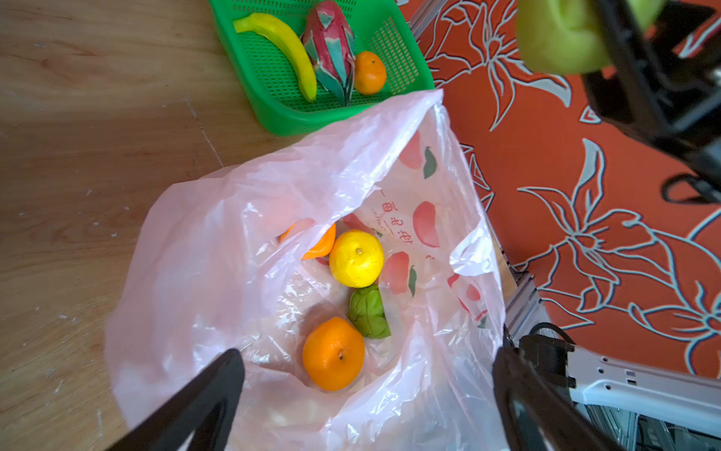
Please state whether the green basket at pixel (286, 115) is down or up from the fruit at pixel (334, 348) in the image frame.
up

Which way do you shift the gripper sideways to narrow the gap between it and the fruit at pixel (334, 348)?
left

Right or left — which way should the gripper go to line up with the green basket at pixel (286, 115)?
left

